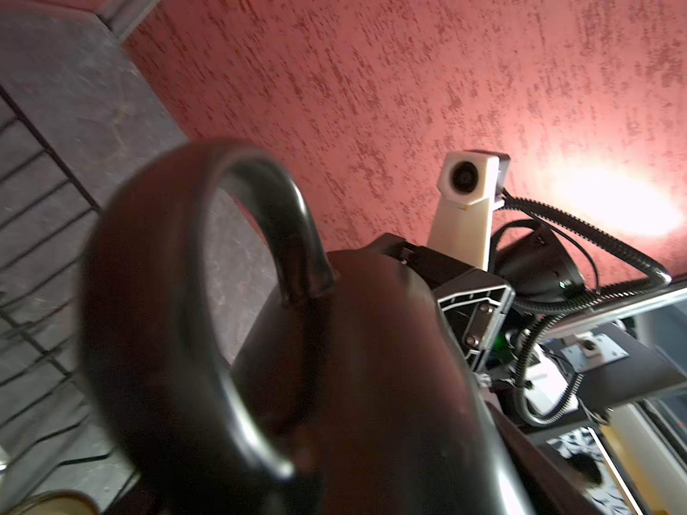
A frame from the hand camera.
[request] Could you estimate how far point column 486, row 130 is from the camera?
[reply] About 56.2 cm.
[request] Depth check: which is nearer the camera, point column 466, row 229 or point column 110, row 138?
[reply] Point column 466, row 229 is in front.
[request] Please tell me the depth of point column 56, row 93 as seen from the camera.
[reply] I'd estimate 37.7 cm.
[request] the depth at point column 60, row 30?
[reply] Roughly 41.4 cm.
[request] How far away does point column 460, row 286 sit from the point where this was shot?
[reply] It's 17.3 cm away.
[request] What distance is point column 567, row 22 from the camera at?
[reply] 47.0 cm or so.
